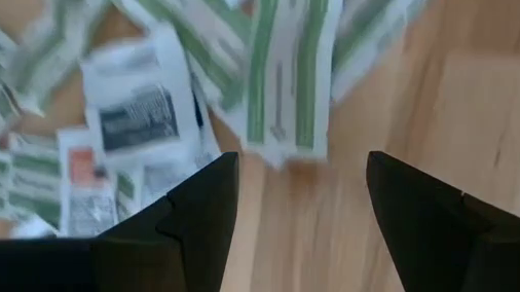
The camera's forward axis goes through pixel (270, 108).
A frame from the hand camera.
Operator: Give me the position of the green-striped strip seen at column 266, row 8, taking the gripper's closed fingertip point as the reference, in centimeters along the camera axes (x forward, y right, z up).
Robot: 1.9, -1.3, 5.7
